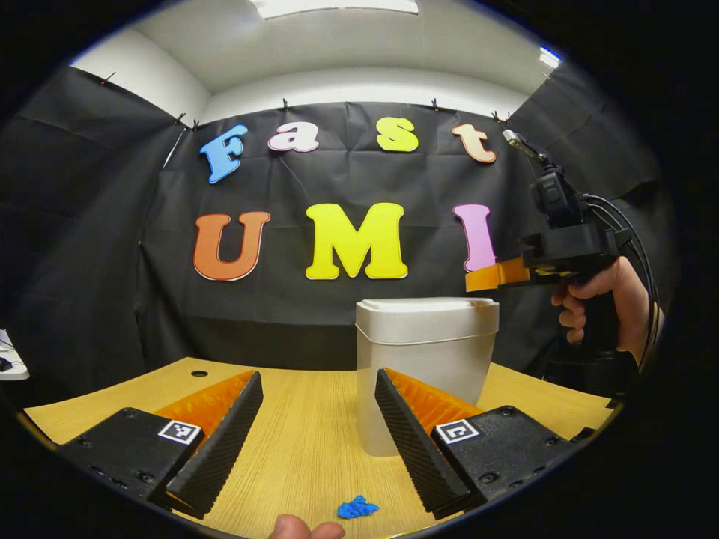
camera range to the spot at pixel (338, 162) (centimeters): 85.7
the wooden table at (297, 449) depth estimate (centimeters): 26.9
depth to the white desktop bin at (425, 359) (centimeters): 25.2
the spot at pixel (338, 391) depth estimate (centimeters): 52.8
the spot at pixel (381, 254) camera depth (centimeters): 79.6
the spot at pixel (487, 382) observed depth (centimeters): 51.6
